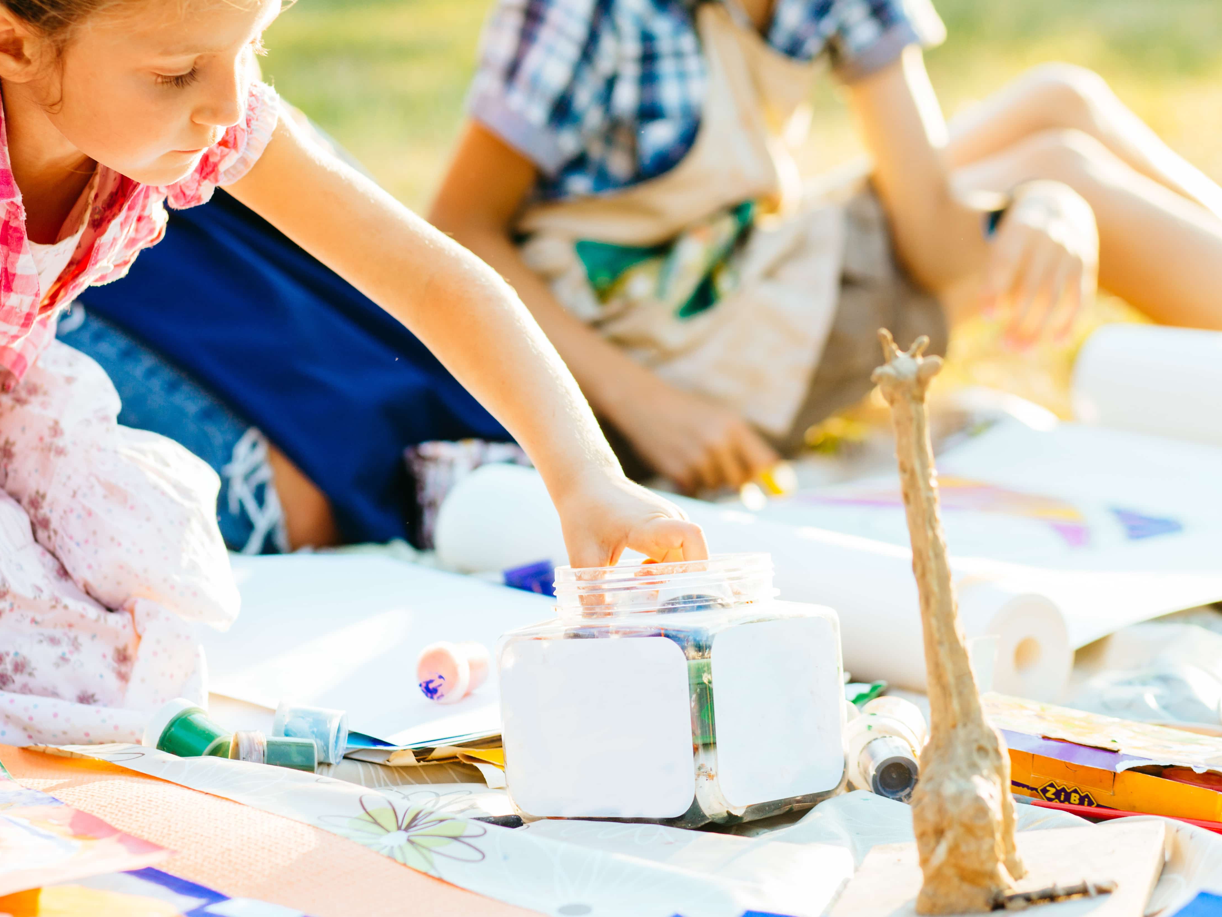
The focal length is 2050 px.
Could you estimate how far the spot at (224,298) is from the camera, in m? No need to be exact. Format: JSON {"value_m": 1.8}
Work out how far the white paper roll at pixel (799,575) is from the camera's viewpoint. Report lengths in m. No need to be exact. Format: JSON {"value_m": 1.4}
Camera distance of the clear plastic jar, in m? No need to be exact. Format: JSON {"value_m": 1.0}
